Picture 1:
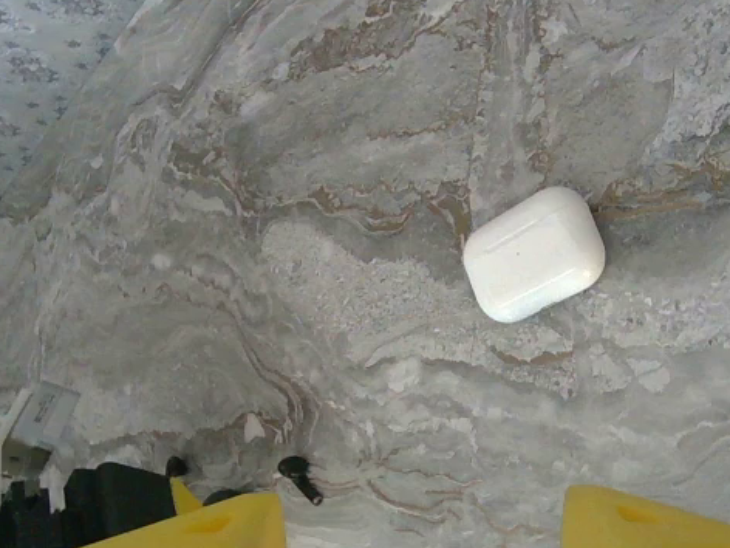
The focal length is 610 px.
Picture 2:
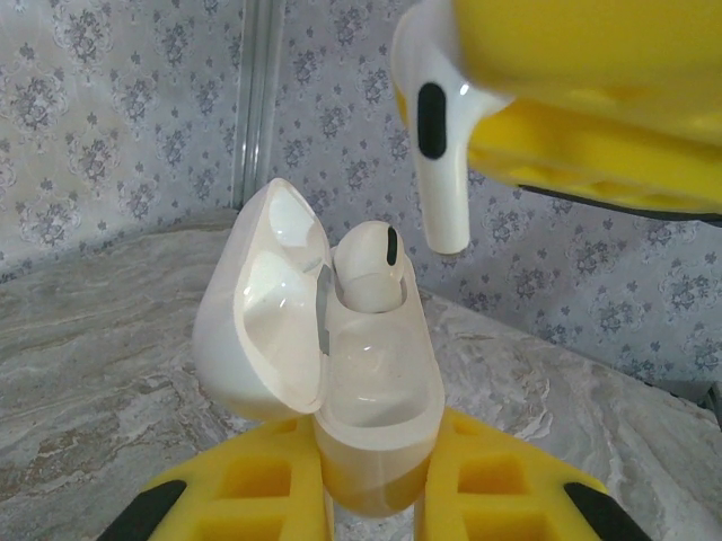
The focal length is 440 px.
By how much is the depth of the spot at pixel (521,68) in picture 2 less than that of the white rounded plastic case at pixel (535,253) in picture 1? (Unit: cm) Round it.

20

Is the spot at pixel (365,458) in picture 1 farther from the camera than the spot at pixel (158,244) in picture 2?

no

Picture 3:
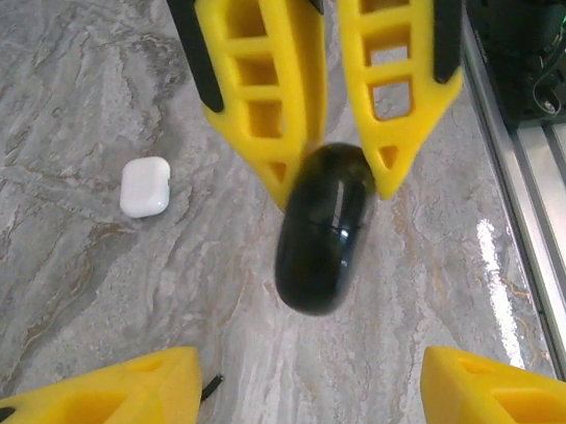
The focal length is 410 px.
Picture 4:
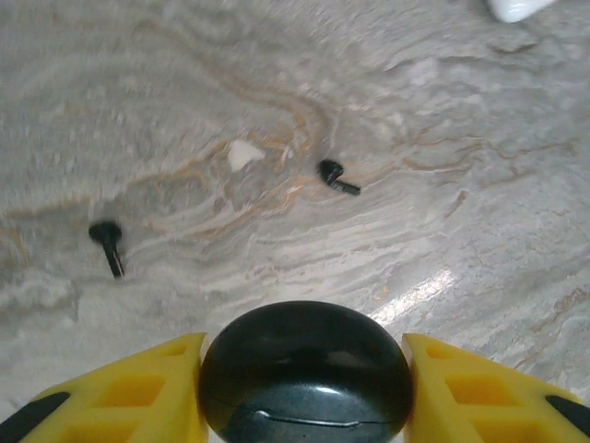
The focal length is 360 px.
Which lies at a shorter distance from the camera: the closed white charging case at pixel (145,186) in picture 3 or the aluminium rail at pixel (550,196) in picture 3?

aluminium rail

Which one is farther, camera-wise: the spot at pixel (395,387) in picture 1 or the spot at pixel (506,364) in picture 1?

spot at pixel (395,387) in picture 1

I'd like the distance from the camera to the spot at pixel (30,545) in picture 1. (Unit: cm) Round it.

27

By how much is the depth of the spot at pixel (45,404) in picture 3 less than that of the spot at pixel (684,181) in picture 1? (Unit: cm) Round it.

15

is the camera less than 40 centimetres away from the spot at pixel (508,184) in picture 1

yes

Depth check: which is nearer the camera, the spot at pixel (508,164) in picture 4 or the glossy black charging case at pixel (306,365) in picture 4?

glossy black charging case at pixel (306,365) in picture 4

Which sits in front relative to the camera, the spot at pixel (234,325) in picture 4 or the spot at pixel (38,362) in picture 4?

spot at pixel (234,325) in picture 4

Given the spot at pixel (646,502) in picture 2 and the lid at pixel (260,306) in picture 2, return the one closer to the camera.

lid at pixel (260,306) in picture 2

